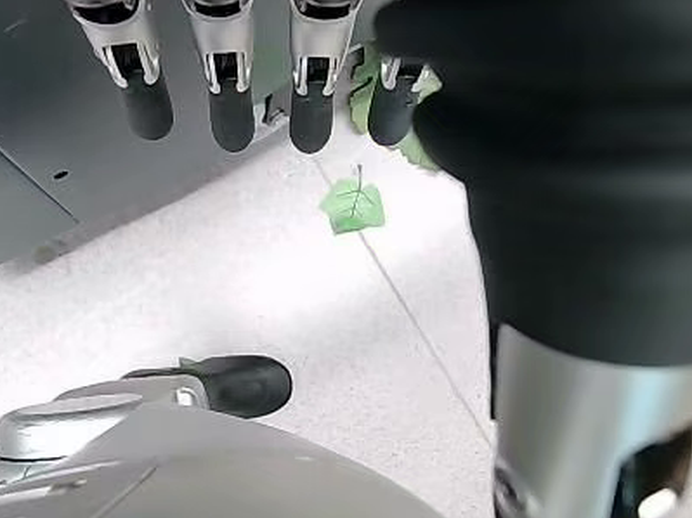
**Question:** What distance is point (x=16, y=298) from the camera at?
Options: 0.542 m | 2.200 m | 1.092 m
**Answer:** 0.542 m

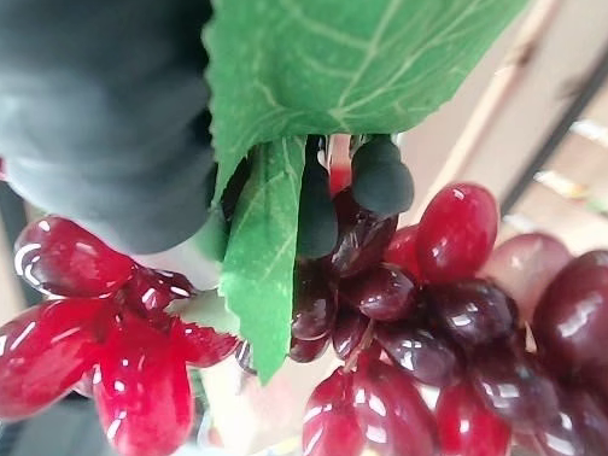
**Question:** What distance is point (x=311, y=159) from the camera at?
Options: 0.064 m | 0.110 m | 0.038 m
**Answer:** 0.110 m

